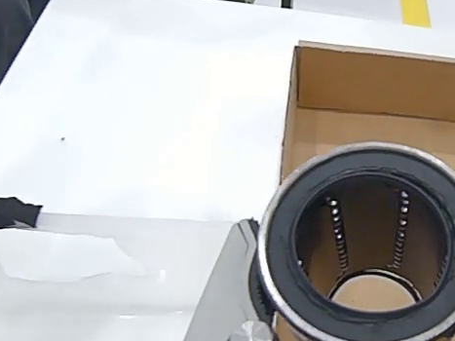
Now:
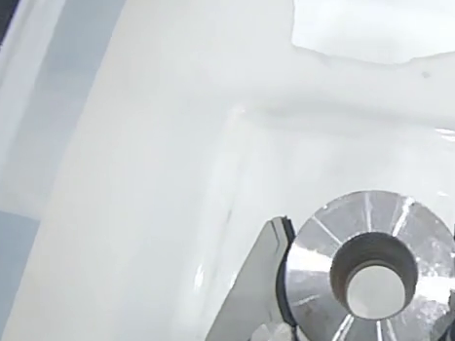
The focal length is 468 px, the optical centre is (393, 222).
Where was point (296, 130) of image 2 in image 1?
[26, 323]
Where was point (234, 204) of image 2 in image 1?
out of view
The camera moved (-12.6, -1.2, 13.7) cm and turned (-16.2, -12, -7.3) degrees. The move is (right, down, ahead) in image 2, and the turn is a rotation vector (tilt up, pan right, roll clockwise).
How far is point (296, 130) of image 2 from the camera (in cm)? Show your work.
In image 1: (26, 323)
Lens distortion: too large to triangulate
Depth by eye ≈ 19.4 cm
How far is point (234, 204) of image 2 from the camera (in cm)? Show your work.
In image 1: out of view, so can't triangulate
Depth by eye ≈ 18.6 cm
